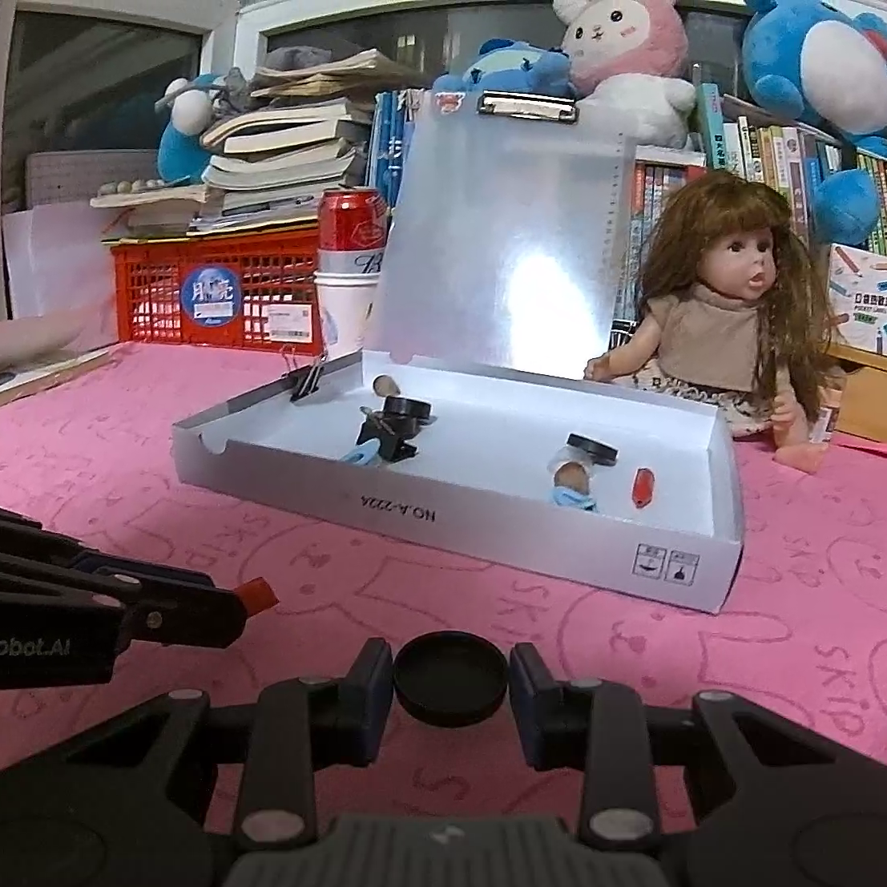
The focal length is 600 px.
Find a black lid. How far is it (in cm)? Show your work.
Location: (449, 678)
Endpoints: (451, 631), (451, 727)
Size in pixels = 727 − 631 = 96 px
True size ≈ 2.6 cm
Depth = focal length × true size ÷ size in pixels = 600 × 2.6 ÷ 96 = 16.2 cm
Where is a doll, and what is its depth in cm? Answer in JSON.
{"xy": [734, 331], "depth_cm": 44.1}
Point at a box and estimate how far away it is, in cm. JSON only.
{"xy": [880, 298], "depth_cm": 43.8}
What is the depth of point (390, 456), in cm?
36.4
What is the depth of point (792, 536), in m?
0.315
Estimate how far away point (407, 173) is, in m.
0.540
